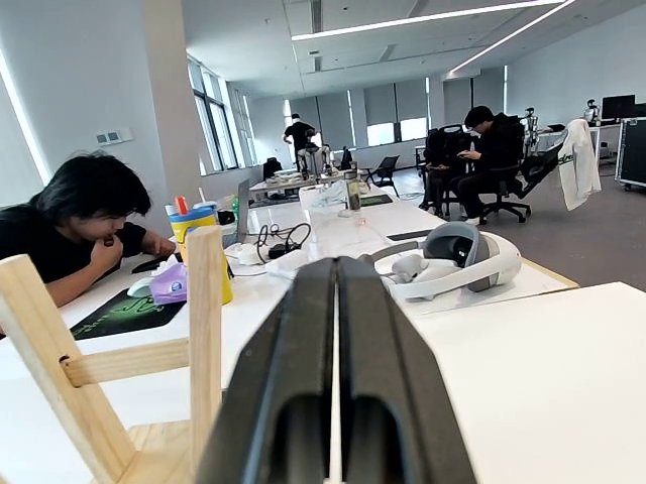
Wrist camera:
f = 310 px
Would you say the spot at [258, 282] lies more than 1 meter from where the camera is? No.
How much distance lies between the spot at [258, 282] and the spot at [94, 292], point to point, in metres? ~0.519 meters.
Let me know the depth of the spot at [473, 328]. Give it in metres. ~0.449 meters.
Next: the spot at [411, 226] or the spot at [16, 466], which is closer to the camera? The spot at [16, 466].
Which is farther out, the spot at [94, 292] or the spot at [64, 369]? The spot at [94, 292].
